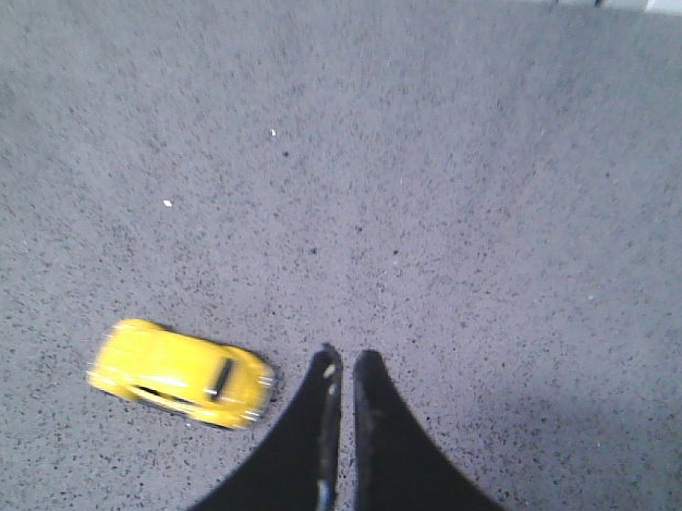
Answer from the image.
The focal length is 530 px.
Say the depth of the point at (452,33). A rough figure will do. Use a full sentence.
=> Along the camera's viewing axis, the point at (452,33) is 490 mm out.
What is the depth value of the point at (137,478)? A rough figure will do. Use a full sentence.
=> The depth of the point at (137,478) is 324 mm.
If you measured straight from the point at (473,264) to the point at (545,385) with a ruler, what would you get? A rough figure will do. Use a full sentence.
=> The distance separating the point at (473,264) and the point at (545,385) is roughly 93 mm.
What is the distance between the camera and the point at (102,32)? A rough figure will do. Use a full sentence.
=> From where the picture was taken, the point at (102,32) is about 496 mm away.
